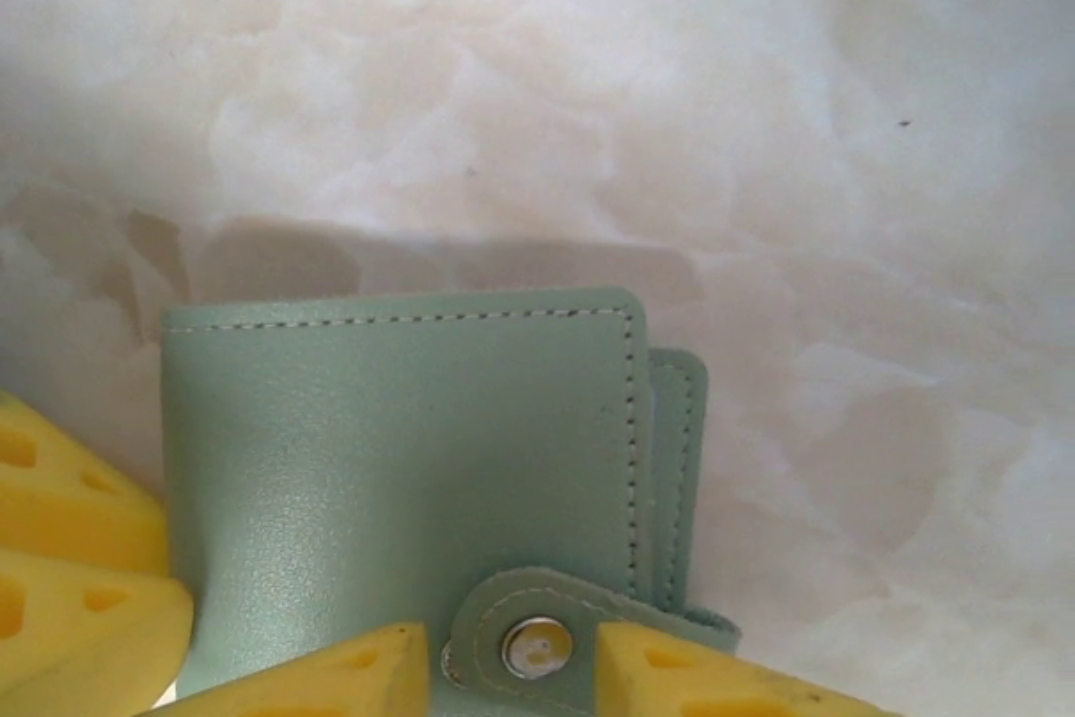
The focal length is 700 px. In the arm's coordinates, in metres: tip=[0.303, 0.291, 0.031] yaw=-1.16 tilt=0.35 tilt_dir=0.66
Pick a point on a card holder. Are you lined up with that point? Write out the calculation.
Card holder: pixel (449, 460)
Going straight down, the gripper lands at: (513, 650)
Gap right in the image ≈ -0.009 m
Gap up in the image ≈ 0.026 m
Image right, in the arm's axes = (cos(yaw), sin(yaw)) = (cos(-1.16), sin(-1.16)) = (0.399, -0.917)
Image up, in the arm's axes = (-sin(yaw), cos(yaw)) = (0.917, 0.399)
Move = gap right × image right + gap up × image up = -0.009 × (0.399, -0.917) + 0.026 × (0.917, 0.399) = (0.020, 0.019) m
Target = tip + move = (0.303, 0.291) + (0.020, 0.019) = (0.323, 0.310) m
Length of the move = √(0.020² + 0.019²) = 0.028 m
Lined up (within 0.02 m)? 0.028 ≥ 0.02, so no
